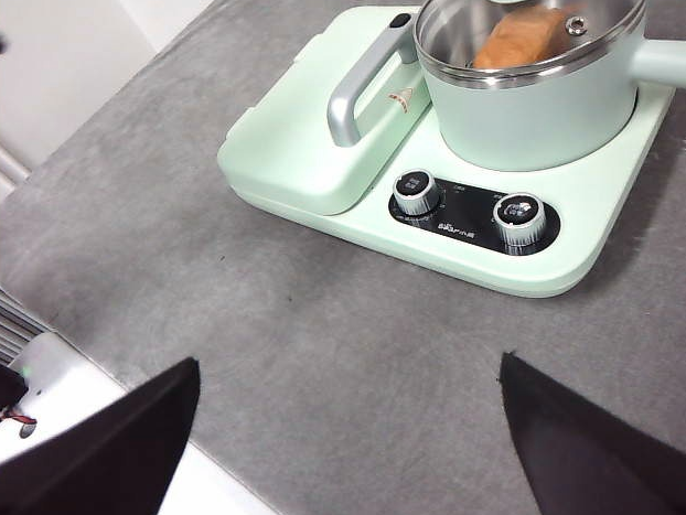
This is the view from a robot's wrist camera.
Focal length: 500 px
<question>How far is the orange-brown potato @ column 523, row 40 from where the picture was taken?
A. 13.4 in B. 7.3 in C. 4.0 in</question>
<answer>A.</answer>
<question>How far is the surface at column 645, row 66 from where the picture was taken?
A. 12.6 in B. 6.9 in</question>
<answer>A.</answer>
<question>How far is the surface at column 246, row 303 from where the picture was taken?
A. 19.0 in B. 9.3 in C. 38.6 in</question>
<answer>A.</answer>
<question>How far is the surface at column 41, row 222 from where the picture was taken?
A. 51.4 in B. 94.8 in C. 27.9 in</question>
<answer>C.</answer>
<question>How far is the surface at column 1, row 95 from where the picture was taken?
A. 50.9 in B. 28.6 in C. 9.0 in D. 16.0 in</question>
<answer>A.</answer>
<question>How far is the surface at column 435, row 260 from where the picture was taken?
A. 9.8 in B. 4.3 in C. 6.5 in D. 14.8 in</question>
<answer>D.</answer>
